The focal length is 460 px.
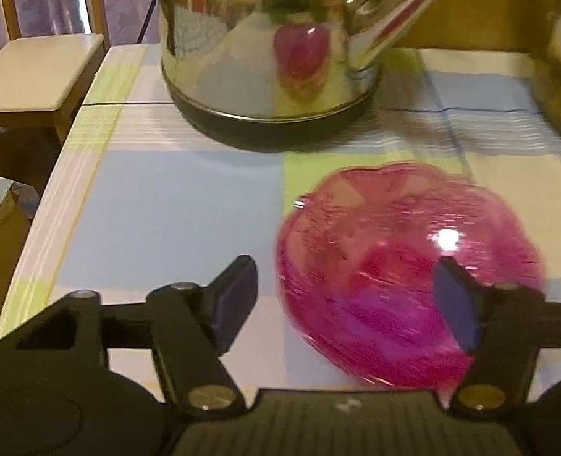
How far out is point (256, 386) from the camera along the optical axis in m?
0.290

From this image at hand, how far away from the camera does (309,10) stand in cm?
33.0

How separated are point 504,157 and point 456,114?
0.078 m

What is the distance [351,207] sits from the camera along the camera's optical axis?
1.113 feet

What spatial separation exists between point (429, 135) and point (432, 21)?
0.632ft

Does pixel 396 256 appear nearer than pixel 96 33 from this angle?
Yes

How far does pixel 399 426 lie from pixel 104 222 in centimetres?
35.7

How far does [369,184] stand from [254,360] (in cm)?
15.5

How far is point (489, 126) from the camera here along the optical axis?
45.1 centimetres

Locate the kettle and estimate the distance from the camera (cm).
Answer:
(279, 34), 34.2 cm

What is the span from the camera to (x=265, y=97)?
0.383 m

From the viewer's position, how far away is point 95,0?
1.230 meters

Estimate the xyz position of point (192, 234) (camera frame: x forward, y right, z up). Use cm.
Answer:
(36.7, -7.1, -0.6)

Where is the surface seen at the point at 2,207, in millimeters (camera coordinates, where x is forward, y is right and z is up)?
(802, -557, 18)

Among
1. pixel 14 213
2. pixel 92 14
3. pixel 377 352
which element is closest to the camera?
pixel 377 352

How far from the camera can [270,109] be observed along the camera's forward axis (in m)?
0.390

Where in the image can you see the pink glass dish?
[409, 275]

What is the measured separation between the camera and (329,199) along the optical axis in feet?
1.097

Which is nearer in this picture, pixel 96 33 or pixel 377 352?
pixel 377 352
